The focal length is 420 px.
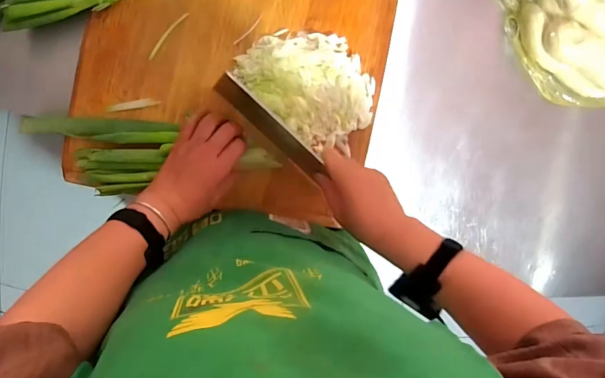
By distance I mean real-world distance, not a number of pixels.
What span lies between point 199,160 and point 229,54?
0.522 feet

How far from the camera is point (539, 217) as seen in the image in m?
0.796

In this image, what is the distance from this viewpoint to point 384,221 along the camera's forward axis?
458mm

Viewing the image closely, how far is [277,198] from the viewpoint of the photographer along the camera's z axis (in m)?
0.614

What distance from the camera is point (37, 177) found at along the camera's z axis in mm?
1213

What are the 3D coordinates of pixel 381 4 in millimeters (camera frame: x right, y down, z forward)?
(119, -273, 579)

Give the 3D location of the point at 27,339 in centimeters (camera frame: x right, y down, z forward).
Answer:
(-20.0, 11.3, 24.7)

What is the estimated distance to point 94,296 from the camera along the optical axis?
327 mm

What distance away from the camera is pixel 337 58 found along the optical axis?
56.5 cm

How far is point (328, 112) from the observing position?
576mm

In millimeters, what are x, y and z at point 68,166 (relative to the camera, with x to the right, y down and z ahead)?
(-322, -28, 518)

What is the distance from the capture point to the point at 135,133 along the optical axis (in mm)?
522

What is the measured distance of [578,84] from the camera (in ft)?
2.255

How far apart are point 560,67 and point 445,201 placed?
0.343m
